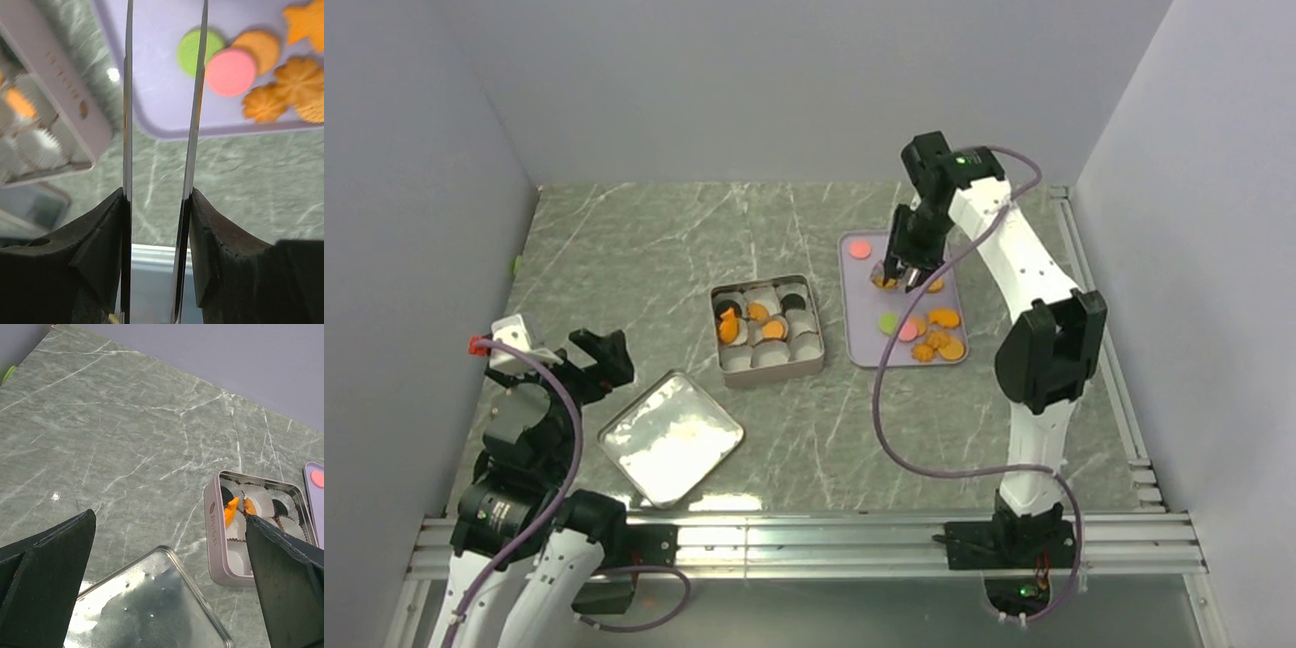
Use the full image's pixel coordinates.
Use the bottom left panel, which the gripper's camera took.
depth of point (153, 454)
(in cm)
Around 49.7 centimeters.
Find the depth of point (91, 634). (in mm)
Around 325 millimeters.
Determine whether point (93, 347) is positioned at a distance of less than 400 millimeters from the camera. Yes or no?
No.
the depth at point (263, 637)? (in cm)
Around 38.2 centimeters.
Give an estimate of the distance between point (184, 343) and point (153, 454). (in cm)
Around 30.3 centimeters.
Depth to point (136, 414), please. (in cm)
Around 53.5 centimeters.
